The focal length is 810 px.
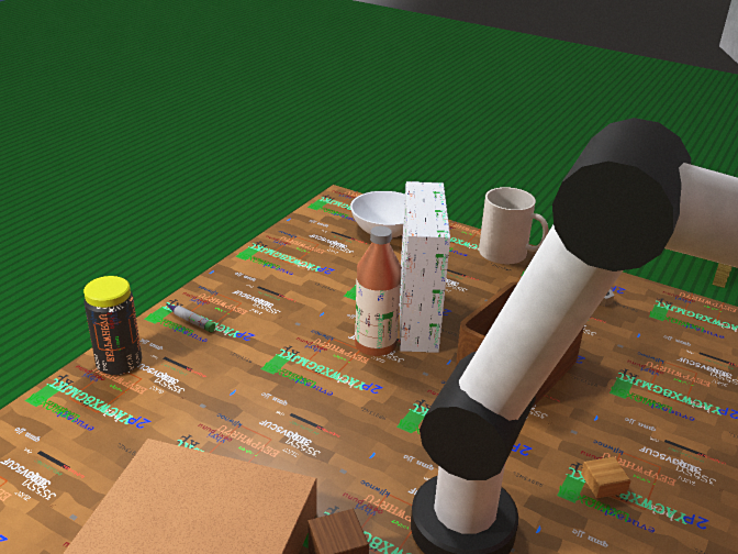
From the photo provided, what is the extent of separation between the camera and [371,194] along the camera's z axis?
158.6 cm

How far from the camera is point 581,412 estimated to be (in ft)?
3.741

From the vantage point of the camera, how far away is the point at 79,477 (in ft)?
3.315

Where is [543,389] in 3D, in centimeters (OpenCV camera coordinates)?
(25.0, 16.1, 115.4)

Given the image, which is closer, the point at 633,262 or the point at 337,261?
the point at 633,262

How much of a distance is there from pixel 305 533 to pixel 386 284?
37.8 cm

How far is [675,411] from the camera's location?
3.769ft

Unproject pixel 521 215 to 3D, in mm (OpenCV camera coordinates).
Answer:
(269, -108, 1422)

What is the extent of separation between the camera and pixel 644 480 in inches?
40.73

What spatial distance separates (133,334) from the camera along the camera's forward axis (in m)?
1.156

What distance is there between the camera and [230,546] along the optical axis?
2.812ft

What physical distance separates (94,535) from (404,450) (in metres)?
0.397

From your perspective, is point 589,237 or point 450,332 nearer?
point 589,237

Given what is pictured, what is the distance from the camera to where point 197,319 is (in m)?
1.273

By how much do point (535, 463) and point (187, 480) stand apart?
44.4 cm

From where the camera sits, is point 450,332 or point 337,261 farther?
point 337,261

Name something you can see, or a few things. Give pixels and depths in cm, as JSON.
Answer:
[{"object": "box", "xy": [423, 266], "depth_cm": 116.1}, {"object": "bottle", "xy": [378, 296], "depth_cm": 117.4}, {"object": "bowl", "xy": [380, 211], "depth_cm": 159.4}, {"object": "block", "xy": [605, 477], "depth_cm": 100.4}]

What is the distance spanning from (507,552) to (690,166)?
0.494 meters
